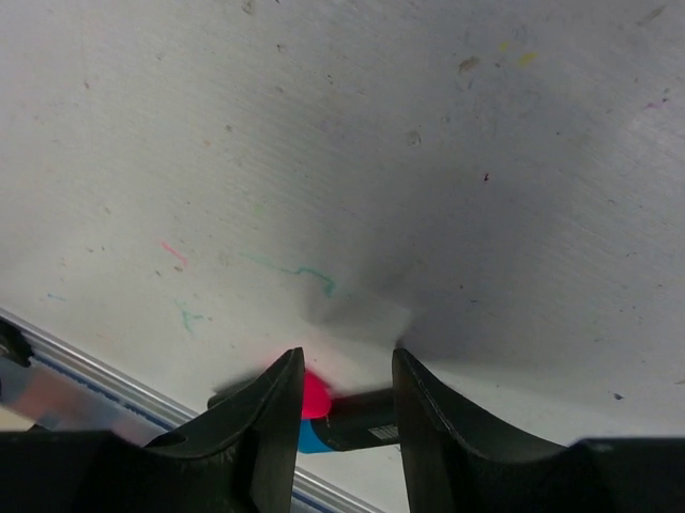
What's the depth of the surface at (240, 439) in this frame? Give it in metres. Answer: 0.071 m
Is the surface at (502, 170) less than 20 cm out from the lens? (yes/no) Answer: Yes
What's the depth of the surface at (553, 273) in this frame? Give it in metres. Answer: 0.101 m
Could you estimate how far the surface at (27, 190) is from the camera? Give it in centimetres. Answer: 16.7 cm
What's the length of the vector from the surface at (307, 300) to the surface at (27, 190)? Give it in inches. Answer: 4.9 in
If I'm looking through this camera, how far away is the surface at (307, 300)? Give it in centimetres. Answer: 14.9 cm
